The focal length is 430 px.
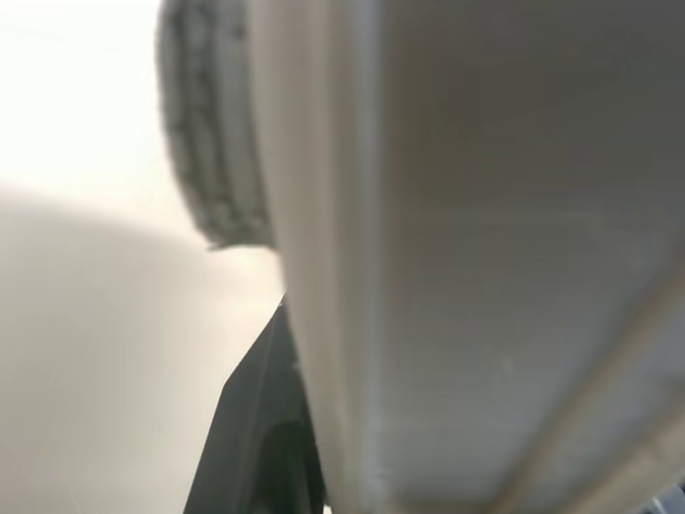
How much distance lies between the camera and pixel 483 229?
41mm

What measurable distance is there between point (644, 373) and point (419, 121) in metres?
0.037

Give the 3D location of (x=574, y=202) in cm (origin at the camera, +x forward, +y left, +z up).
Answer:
(4.0, -2.2, 0.5)

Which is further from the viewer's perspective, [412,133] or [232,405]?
[232,405]

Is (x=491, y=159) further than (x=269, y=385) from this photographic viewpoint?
No

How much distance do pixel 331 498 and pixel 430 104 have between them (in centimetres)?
5.7

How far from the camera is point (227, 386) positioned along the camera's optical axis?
62mm

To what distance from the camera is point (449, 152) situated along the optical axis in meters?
0.039

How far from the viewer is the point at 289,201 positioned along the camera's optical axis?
0.141ft

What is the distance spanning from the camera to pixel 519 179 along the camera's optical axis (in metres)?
0.039

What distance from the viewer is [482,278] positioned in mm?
42

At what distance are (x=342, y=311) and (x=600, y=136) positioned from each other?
0.030 meters

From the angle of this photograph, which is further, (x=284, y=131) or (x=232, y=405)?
(x=232, y=405)

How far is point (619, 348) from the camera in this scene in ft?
0.148

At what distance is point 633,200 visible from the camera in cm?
3.9

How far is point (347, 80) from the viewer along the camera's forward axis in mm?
31

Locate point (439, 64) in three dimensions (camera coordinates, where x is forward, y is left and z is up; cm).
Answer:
(3.6, -0.8, 1.6)

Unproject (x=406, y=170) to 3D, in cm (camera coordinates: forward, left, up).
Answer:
(3.8, -0.6, 0.8)

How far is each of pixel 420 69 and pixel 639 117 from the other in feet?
0.067

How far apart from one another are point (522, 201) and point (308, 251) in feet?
0.070
